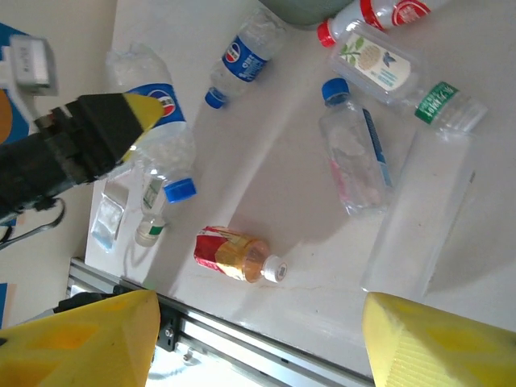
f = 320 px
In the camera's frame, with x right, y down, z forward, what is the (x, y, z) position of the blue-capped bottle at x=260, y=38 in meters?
(0.006, -0.208, 0.423)
